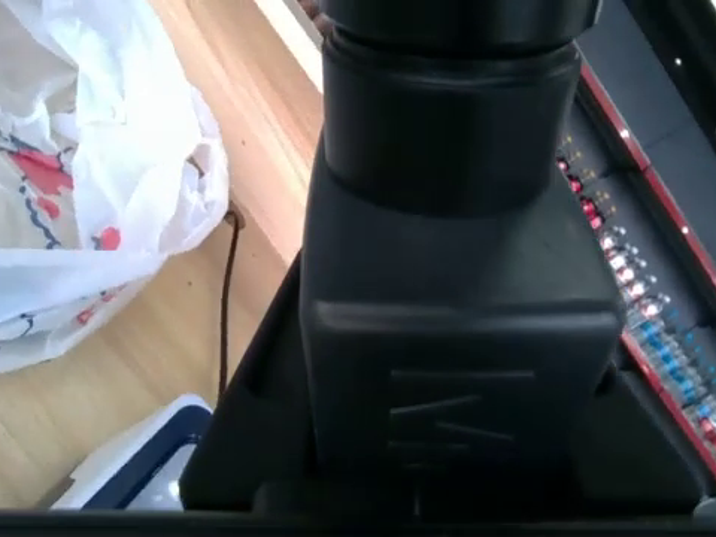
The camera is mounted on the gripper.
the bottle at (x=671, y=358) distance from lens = 243.2 cm.
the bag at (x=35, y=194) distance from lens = 31.1 cm.
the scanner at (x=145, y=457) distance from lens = 18.7 cm.
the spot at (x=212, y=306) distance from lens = 39.5 cm.
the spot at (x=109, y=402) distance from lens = 26.6 cm.
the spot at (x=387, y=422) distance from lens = 6.4 cm.
